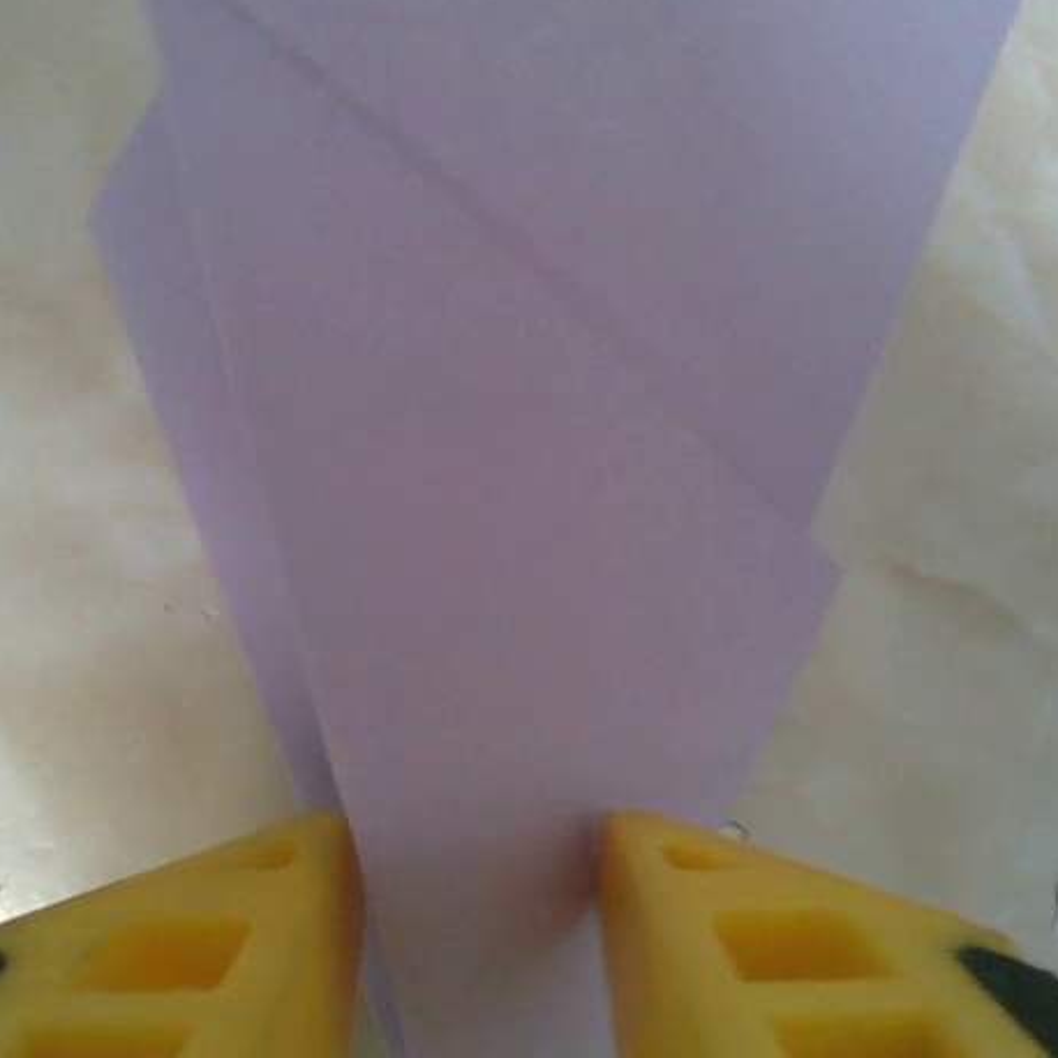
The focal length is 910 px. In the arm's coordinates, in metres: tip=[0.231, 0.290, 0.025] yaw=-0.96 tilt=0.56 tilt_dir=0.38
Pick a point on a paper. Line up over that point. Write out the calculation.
Paper: at (548, 412)
Going straight down, the gripper lands at: (466, 822)
Offset right in the image ≈ 0.011 m
Offset up in the image ≈ 0.050 m
Image right, in the arm's axes = (cos(yaw), sin(yaw)) = (cos(-0.96), sin(-0.96)) = (0.574, -0.819)
Image up, in the arm's axes = (-sin(yaw), cos(yaw)) = (0.819, 0.574)
Move = offset right * image right + offset up * image up = 0.011 * (0.574, -0.819) + 0.050 * (0.819, 0.574) = (0.047, 0.020) m
Goal = tip + move = (0.231, 0.290) + (0.047, 0.020) = (0.278, 0.310) m
Length of the move = sqrt(0.047^2 + 0.020^2) = 0.051 m
Lined up before moving (within 0.02 m)? 0.051 >= 0.02, so no
